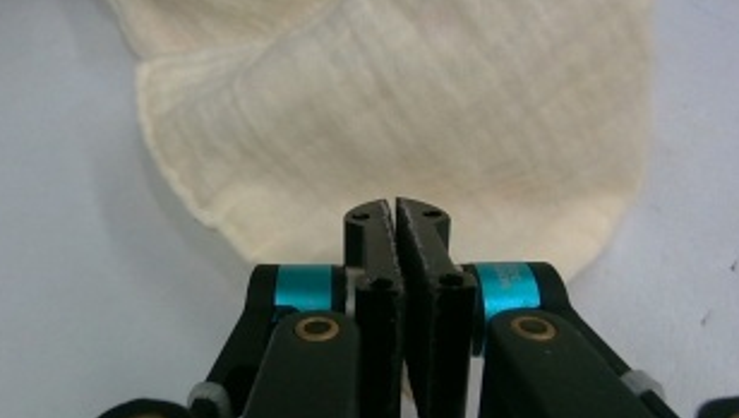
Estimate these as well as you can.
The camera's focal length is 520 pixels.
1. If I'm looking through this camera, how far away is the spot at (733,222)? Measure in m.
0.148 metres.
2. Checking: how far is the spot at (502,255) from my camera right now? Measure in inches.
5.3 inches.
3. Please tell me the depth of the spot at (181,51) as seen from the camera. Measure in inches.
7.7 inches.
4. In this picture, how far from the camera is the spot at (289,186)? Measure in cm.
15.5 centimetres.
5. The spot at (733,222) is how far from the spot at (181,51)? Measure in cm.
18.9 centimetres.
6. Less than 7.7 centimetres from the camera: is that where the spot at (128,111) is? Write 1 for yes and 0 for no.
0
